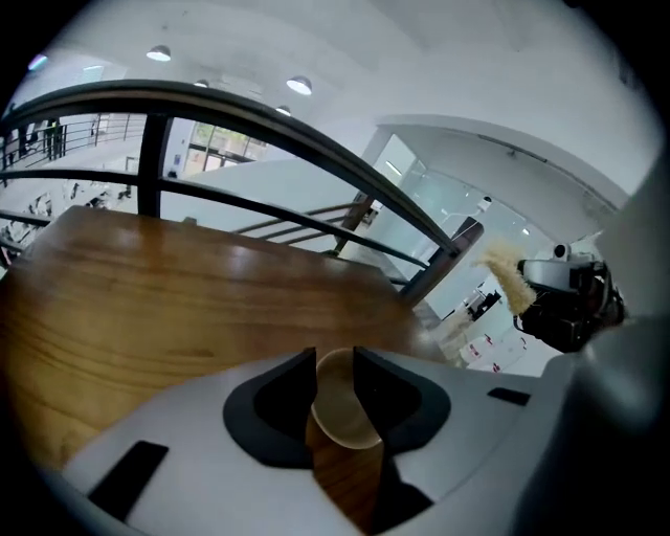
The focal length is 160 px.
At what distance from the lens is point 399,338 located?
352mm

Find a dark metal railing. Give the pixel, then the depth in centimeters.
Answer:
(315, 135), 31.6 centimeters

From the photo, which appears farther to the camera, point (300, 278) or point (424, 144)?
point (424, 144)

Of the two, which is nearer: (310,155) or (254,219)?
(310,155)

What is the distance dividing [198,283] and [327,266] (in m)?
0.307

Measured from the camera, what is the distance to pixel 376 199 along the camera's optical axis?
51.3 centimetres

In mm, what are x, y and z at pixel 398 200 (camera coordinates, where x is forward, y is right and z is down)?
(531, 239, -254)

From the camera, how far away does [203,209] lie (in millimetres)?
1426

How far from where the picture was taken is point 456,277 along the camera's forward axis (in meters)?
2.500

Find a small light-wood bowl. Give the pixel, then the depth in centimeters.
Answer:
(340, 415), 14.8 centimeters

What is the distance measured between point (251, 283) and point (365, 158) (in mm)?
3253

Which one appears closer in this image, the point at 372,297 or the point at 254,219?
the point at 372,297

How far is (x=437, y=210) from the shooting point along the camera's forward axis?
297.8 cm

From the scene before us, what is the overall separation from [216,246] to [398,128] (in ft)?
11.798

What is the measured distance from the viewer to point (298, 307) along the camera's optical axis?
0.922 ft

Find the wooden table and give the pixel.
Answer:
(157, 305)

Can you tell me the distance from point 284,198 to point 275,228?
0.411m

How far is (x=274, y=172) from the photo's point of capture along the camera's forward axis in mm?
1525

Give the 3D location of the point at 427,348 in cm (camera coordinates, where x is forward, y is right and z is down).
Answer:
(37.5, 26.2, 21.9)

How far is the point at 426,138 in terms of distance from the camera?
2210mm
